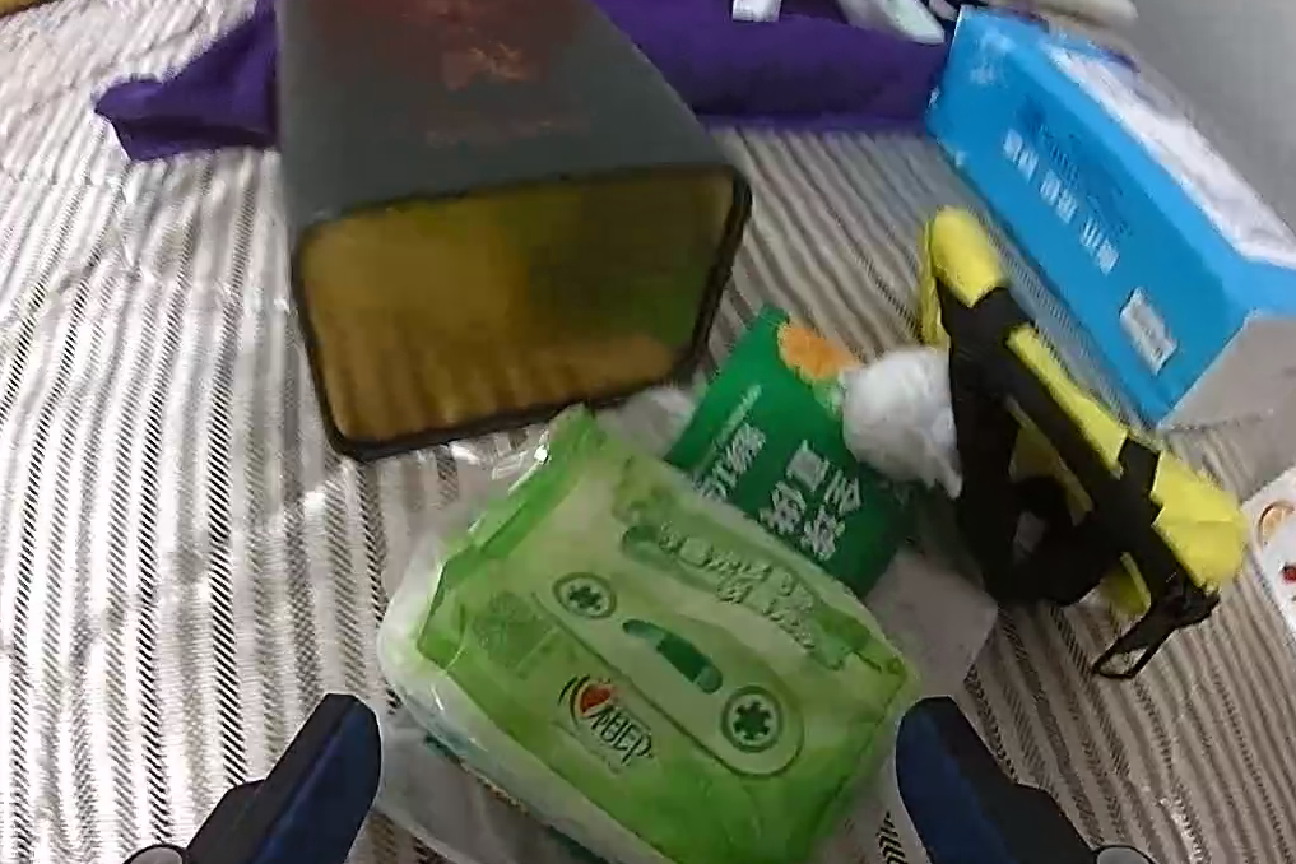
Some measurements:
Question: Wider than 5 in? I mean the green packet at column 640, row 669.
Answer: No.

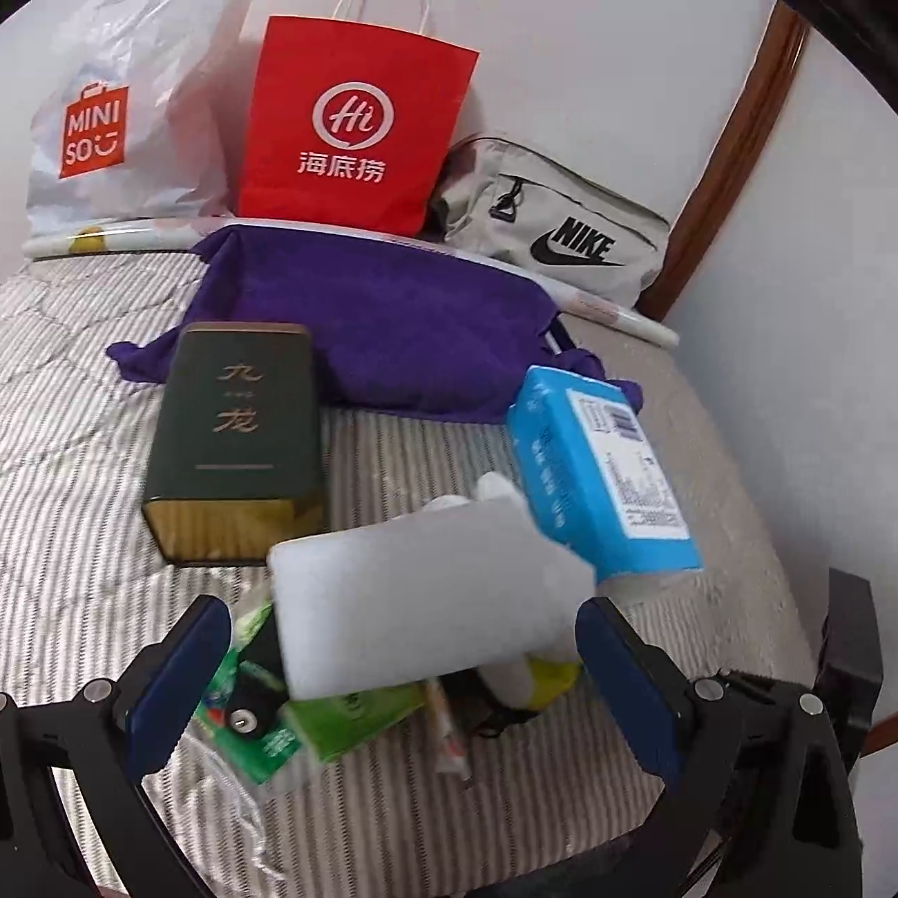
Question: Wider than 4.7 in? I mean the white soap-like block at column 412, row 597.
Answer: No.

